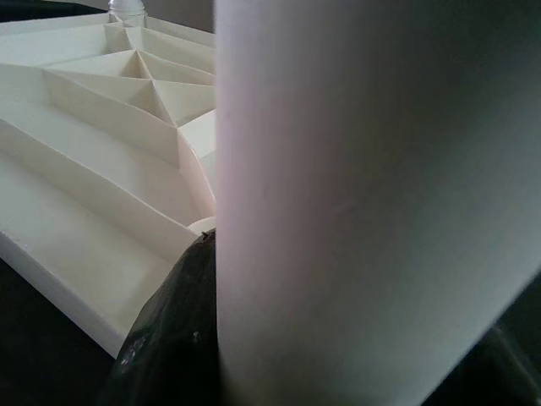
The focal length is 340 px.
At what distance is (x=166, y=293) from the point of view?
0.061 metres

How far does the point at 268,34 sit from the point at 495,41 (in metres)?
0.025

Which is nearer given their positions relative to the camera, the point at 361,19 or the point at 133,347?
the point at 361,19

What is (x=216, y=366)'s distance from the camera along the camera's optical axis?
62 mm

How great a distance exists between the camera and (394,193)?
46 mm

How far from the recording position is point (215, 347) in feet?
0.199

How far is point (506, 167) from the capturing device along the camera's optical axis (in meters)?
0.043

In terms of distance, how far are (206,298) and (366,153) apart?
0.123 ft

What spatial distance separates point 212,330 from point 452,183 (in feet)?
0.146

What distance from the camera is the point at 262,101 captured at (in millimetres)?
45

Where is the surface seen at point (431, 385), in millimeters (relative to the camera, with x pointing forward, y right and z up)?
(62, 29, -34)

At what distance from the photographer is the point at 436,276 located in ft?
0.174

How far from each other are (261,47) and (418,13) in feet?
0.059

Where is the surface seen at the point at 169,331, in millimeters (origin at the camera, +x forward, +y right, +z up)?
(56, -16, -21)

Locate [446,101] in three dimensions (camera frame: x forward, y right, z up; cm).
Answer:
(4.0, 2.1, 1.2)

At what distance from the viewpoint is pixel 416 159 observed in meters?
0.044

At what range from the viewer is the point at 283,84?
0.043m

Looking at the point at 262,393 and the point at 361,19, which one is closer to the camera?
the point at 361,19

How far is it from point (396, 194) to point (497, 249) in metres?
0.018
